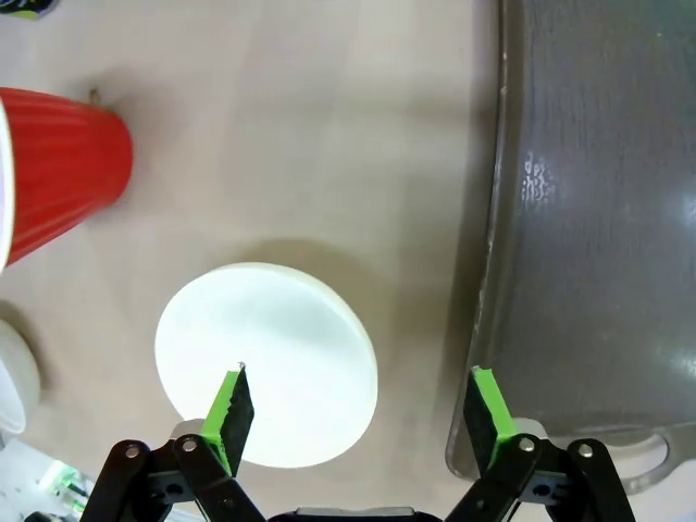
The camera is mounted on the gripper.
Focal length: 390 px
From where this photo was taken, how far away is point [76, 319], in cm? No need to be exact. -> That's 25 cm.
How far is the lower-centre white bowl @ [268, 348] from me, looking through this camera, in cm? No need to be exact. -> Depth: 18 cm.
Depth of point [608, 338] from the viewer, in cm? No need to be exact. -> Point [608, 338] sits about 20 cm away.
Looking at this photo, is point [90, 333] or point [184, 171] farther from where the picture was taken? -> I'd go with point [90, 333].
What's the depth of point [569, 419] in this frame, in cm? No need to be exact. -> Its depth is about 22 cm.
